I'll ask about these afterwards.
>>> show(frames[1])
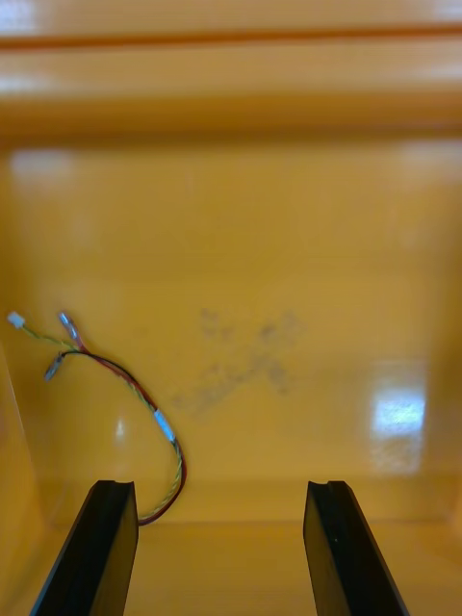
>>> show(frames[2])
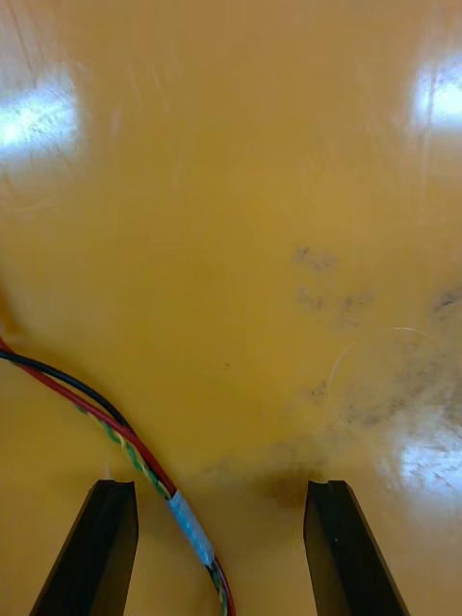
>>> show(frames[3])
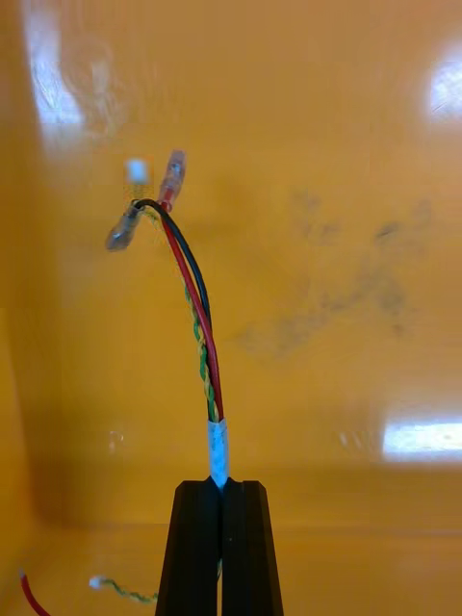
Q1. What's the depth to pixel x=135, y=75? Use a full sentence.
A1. From the viewpoint of this photo, pixel x=135, y=75 is 5.4 inches away.

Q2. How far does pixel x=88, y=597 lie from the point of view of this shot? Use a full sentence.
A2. The distance from the camera to pixel x=88, y=597 is 6.5 inches.

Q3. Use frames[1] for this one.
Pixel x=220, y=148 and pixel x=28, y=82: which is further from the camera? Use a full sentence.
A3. From the camera's viewpoint, the farther of pixel x=220, y=148 and pixel x=28, y=82 is pixel x=220, y=148.

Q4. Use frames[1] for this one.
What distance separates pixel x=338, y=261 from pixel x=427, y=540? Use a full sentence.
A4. Pixel x=338, y=261 and pixel x=427, y=540 sit about 8.4 inches from each other.

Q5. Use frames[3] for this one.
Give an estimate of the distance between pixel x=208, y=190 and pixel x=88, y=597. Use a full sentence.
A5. distance from pixel x=208, y=190 to pixel x=88, y=597 is roughly 7.2 inches

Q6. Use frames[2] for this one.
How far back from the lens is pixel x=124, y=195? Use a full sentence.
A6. Relative to the camera, pixel x=124, y=195 sits at a depth of 3.4 inches.

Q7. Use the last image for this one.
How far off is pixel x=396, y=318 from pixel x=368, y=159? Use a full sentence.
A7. The straight-line distance between pixel x=368, y=159 and pixel x=396, y=318 is 2.6 inches.

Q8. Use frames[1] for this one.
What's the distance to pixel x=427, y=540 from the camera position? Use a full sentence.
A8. The camera's distance to pixel x=427, y=540 comes out to 10.4 inches.

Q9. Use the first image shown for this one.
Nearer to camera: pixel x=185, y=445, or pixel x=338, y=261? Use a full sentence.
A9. From the camera's viewpoint, the closer of pixel x=185, y=445 and pixel x=338, y=261 is pixel x=338, y=261.

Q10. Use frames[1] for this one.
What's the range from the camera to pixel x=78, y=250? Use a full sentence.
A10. The estimated depth of pixel x=78, y=250 from the camera is 8.2 inches.

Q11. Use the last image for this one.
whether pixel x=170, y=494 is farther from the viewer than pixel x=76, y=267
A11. yes

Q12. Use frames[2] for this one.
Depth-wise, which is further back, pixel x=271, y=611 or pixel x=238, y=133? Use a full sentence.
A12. Measured from the camera, the farther of pixel x=271, y=611 and pixel x=238, y=133 is pixel x=271, y=611.

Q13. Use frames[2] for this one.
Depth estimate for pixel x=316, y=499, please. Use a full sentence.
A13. In camera coordinates, pixel x=316, y=499 has a depth of 3.6 inches.

